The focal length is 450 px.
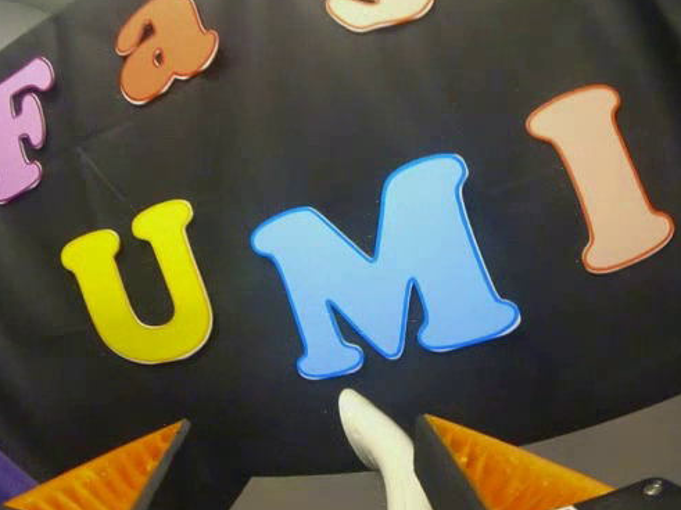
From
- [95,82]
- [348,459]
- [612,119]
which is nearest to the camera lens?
[612,119]

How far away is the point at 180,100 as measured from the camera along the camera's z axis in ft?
2.373

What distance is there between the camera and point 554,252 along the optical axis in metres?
0.589

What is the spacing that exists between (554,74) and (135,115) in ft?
2.354

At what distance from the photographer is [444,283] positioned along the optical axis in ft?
2.068

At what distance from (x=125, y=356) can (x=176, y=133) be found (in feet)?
1.565

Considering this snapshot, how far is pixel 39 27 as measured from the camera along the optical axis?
0.759 m

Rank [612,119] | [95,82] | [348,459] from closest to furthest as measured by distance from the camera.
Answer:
[612,119]
[348,459]
[95,82]

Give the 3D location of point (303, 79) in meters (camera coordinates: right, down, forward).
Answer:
(-0.055, -0.317, 0.667)

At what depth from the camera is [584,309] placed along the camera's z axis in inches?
22.93

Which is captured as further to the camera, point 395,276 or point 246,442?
point 246,442

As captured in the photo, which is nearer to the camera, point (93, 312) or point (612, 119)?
point (612, 119)

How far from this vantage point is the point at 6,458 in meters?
0.252

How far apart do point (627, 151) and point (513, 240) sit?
229 mm

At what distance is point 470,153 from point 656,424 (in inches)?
18.37

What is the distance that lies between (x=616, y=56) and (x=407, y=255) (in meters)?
0.480

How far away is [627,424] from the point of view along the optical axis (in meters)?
0.316

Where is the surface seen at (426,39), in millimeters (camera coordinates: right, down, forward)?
(138, -373, 613)

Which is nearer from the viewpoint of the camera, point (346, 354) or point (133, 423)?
point (346, 354)

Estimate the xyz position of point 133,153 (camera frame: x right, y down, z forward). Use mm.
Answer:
(-371, -209, 742)

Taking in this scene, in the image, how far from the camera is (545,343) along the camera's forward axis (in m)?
0.599

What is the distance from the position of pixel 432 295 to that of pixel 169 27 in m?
0.727

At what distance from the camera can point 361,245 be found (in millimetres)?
659
